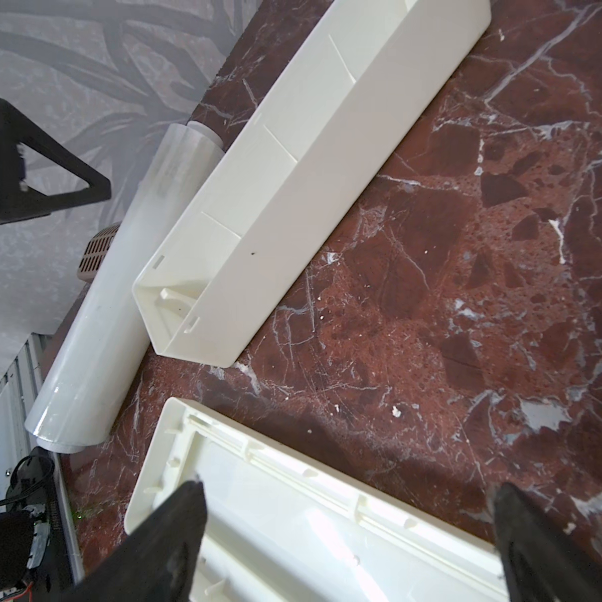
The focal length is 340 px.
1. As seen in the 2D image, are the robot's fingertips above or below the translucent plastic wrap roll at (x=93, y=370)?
The robot's fingertips appear below the translucent plastic wrap roll at (x=93, y=370) in the 2D image.
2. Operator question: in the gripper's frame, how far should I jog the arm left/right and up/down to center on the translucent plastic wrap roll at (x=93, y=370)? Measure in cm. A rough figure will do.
Move the gripper 23 centimeters to the left and 10 centimeters down.
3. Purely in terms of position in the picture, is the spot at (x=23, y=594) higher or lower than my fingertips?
The spot at (x=23, y=594) is lower in the picture.
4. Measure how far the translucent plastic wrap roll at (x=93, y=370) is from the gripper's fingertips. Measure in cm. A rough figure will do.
I'd put it at 32 centimeters.
